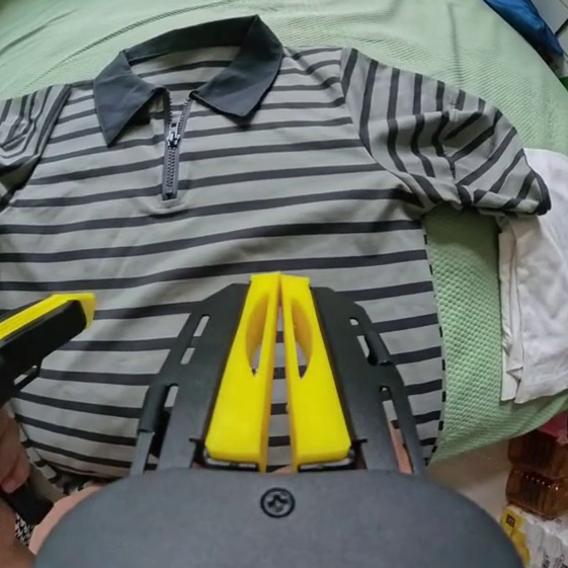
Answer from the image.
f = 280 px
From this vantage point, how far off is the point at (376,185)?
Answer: roughly 27.3 cm
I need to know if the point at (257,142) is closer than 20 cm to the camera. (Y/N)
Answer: N
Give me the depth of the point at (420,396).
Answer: roughly 25.0 cm
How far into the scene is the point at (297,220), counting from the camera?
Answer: roughly 27.4 cm
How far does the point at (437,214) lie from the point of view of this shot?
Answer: roughly 28.2 cm
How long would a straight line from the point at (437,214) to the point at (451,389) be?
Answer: roughly 19.5 cm
